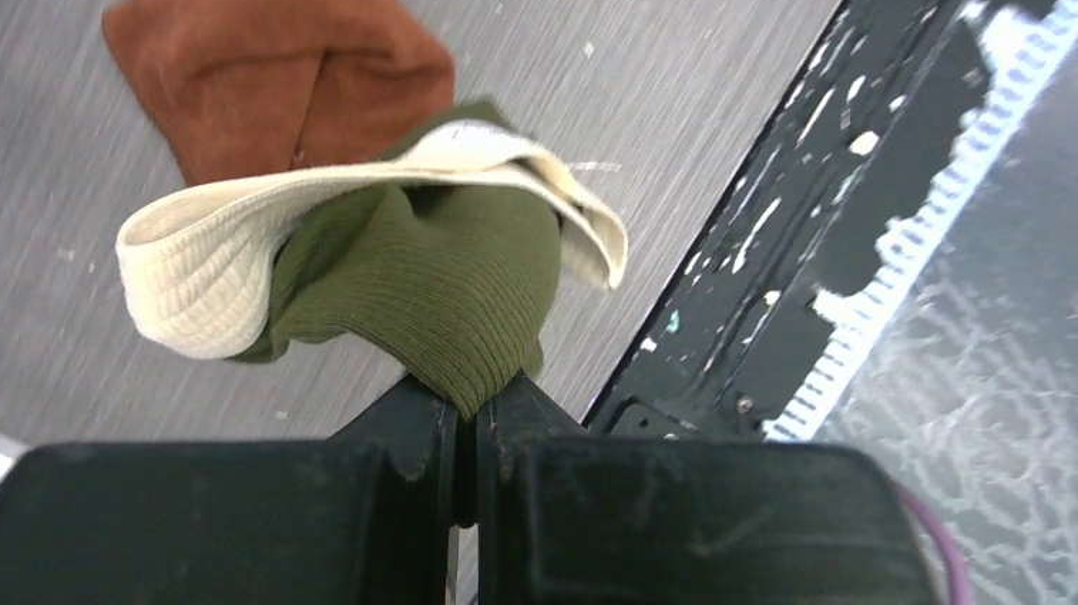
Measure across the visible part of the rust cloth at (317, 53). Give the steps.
Real size: about 18.0 cm
Edge pixels: (113, 53), (447, 53)
Size in the image = 447 - 113 = 334 px
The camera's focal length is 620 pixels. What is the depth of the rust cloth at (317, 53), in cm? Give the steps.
Depth = focal length * real size / size in the image = 620 * 18.0 / 334 = 33.4 cm
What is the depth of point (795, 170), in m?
0.372
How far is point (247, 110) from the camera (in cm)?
33.0
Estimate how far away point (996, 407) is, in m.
0.386
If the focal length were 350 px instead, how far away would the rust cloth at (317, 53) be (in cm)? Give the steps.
Depth = focal length * real size / size in the image = 350 * 18.0 / 334 = 18.9 cm
